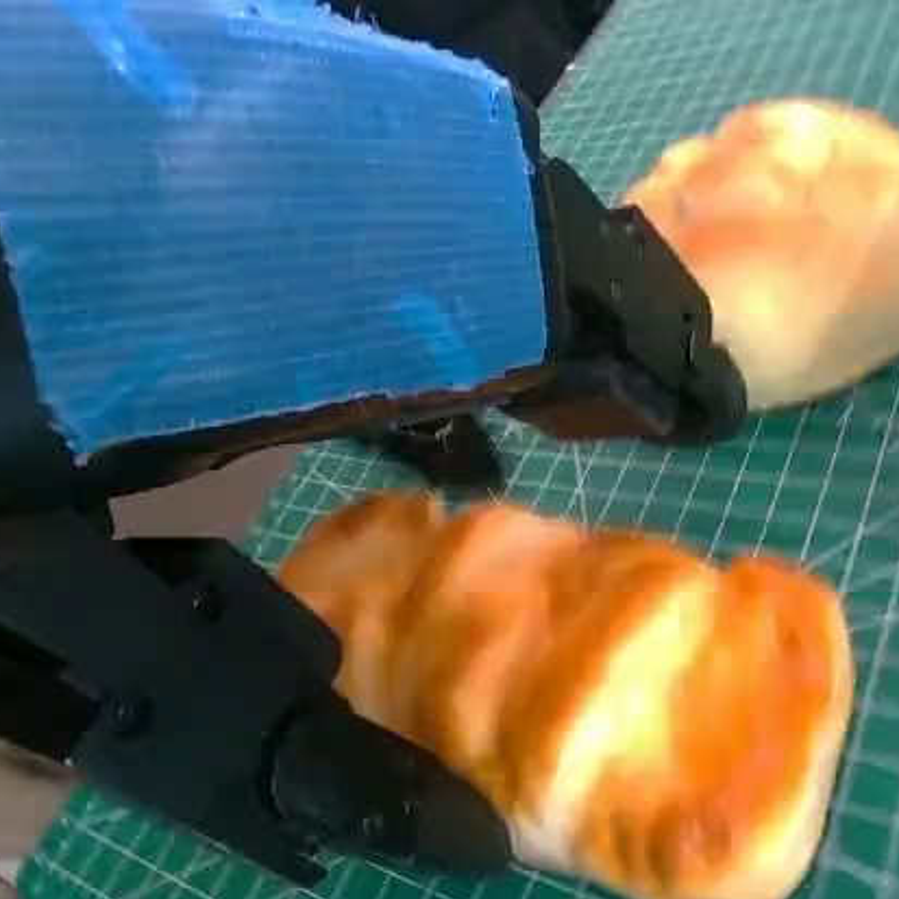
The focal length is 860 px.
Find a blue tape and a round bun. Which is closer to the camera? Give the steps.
Blue tape: pixel (199, 207), depth ≈ 5.8 cm
Round bun: pixel (797, 212), depth ≈ 17.3 cm
Compare the depths: 5.8 < 17.3
Closer: blue tape
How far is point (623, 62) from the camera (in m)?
0.343
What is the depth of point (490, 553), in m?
0.146
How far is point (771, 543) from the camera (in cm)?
18.0
